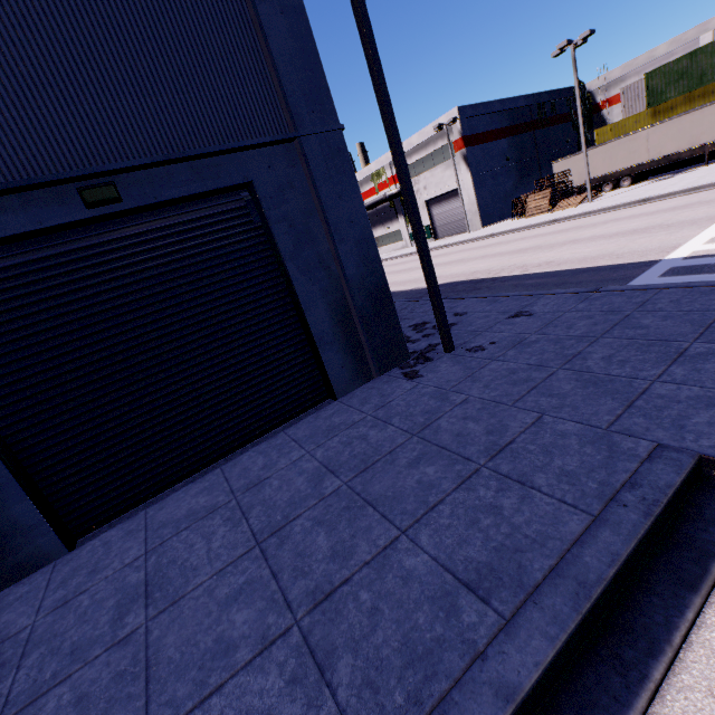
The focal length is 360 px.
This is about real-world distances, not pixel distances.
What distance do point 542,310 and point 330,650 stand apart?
8016 mm

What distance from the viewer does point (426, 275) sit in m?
7.38

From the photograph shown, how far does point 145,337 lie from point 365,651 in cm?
553

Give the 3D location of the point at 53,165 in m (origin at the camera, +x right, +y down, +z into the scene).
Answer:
(-4.22, -2.65, 4.95)

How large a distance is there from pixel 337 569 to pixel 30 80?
721 centimetres

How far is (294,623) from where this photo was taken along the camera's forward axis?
3.14m

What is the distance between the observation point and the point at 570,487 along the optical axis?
139 inches

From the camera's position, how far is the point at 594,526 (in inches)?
120

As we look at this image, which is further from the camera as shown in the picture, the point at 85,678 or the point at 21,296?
the point at 21,296

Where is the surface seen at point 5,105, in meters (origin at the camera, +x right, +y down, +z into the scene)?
(-4.59, -3.28, 4.66)

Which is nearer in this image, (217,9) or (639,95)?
(217,9)

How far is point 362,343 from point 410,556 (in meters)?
4.94

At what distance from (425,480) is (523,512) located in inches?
45.6

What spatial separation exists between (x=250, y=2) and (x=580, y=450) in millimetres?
8261

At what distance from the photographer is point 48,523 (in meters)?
5.34

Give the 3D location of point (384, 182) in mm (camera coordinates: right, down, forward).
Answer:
(3397, -21702, 44375)

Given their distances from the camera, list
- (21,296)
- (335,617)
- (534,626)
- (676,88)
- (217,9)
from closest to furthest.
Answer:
(534,626) → (335,617) → (21,296) → (217,9) → (676,88)

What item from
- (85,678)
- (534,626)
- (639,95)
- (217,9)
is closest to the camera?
(534,626)

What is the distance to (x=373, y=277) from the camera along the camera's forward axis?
754 cm

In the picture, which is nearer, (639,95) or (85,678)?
(85,678)

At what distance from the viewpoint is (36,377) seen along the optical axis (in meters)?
5.35

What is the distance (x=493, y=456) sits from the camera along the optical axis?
4309 millimetres

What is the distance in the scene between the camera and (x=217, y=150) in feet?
18.8
